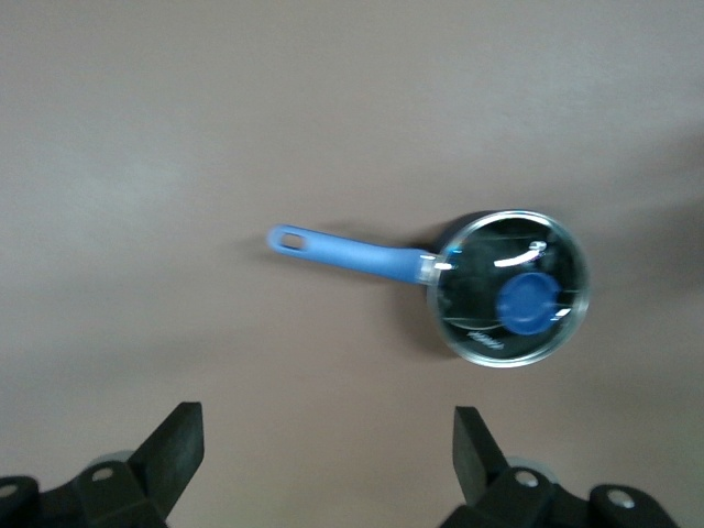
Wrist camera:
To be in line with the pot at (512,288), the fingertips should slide 0.160 m to the right.
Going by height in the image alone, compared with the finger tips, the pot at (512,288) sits higher.
